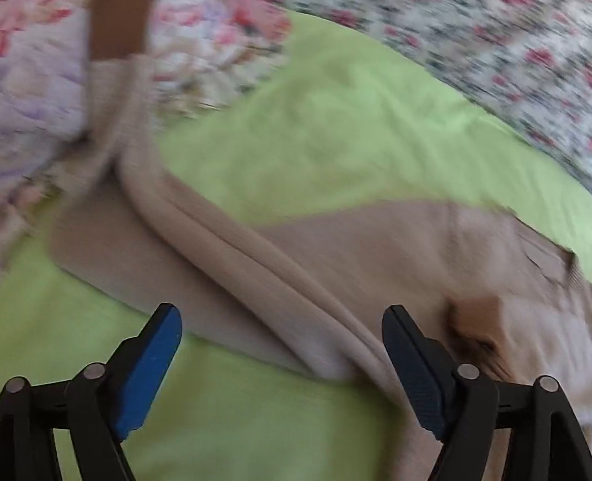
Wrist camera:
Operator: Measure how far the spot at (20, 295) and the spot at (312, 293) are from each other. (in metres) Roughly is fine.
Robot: 0.17 m.
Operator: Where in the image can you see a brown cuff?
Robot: (119, 20)
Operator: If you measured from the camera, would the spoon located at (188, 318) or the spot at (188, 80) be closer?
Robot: Spoon not found.
